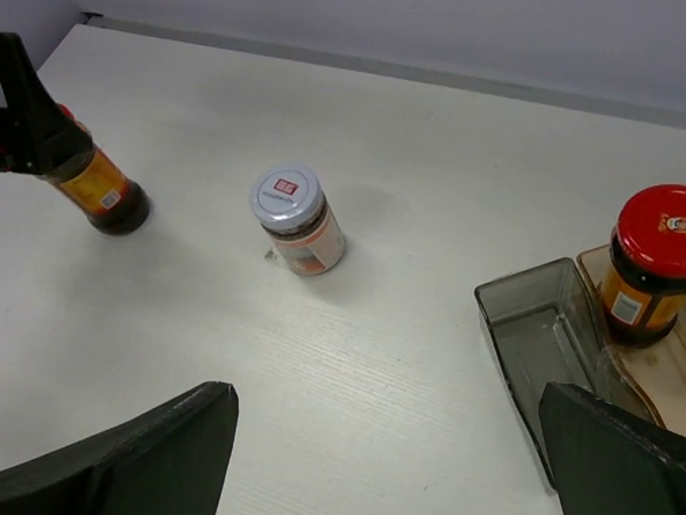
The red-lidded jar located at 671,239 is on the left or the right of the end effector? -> Right, as far as I can tell.
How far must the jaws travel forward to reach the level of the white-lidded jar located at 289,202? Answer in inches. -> 11.0 inches from the fingertips.
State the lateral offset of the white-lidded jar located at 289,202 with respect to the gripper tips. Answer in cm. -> Maybe 8.1 centimeters to the left.
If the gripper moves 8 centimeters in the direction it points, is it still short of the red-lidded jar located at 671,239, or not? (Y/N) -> Y.
